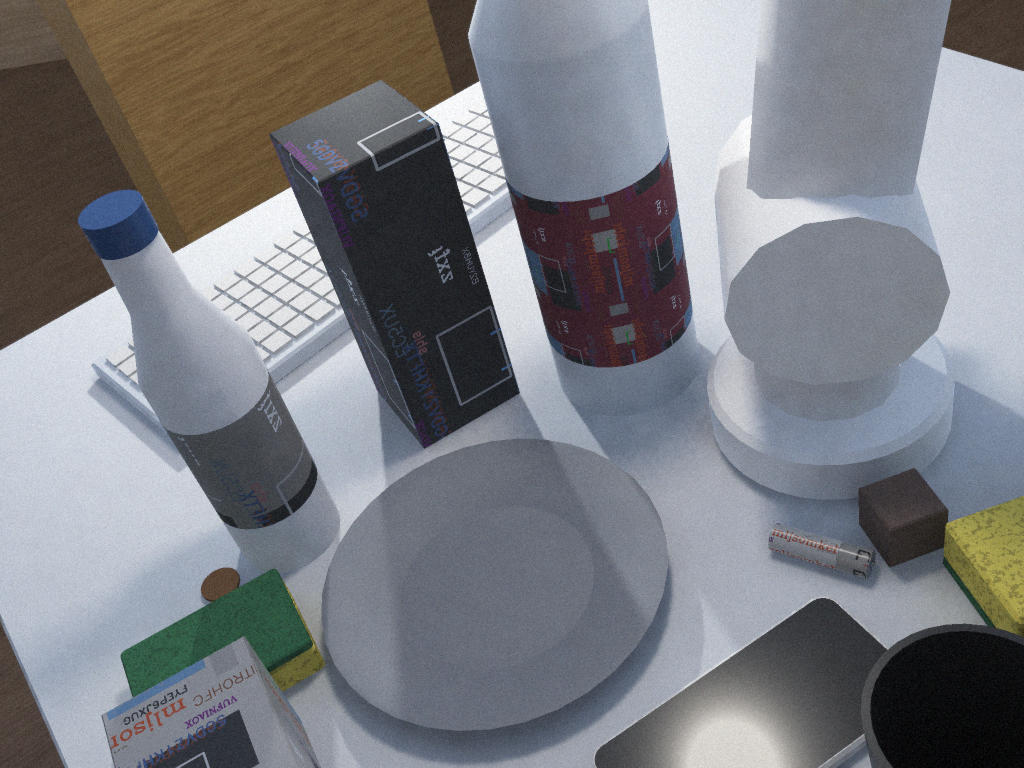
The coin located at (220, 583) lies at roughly 0.63 meters from the camera.
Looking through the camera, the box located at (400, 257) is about 0.59 meters away.
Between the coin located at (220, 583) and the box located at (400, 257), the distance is 0.21 meters.
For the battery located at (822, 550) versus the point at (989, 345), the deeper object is the point at (989, 345).
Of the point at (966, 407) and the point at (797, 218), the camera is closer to the point at (797, 218).
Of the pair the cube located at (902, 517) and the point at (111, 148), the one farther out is the point at (111, 148).
